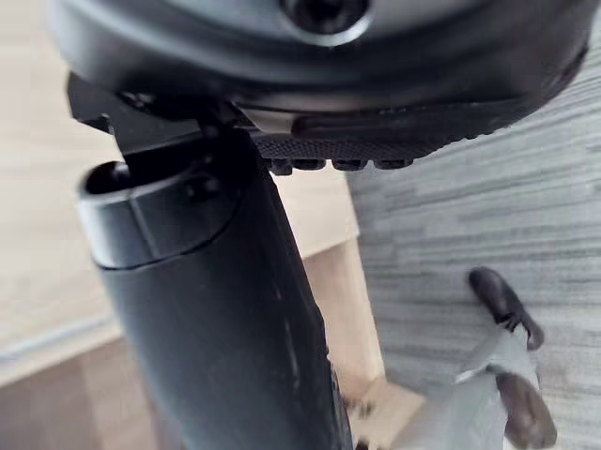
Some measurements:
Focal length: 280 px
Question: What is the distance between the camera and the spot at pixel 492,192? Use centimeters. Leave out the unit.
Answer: 62.6

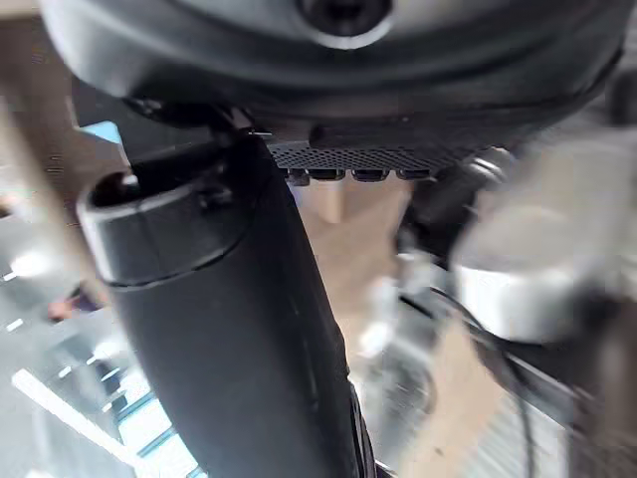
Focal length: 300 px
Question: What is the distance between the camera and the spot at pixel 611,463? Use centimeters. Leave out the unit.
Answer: 16.9

